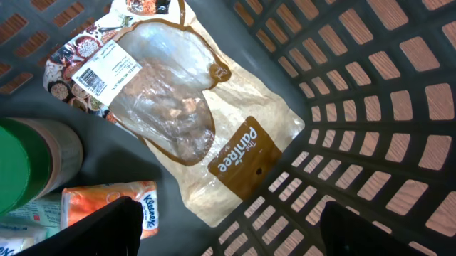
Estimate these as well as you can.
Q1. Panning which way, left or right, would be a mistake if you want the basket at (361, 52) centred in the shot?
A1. Left

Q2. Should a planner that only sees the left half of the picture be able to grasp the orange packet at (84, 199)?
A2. Yes

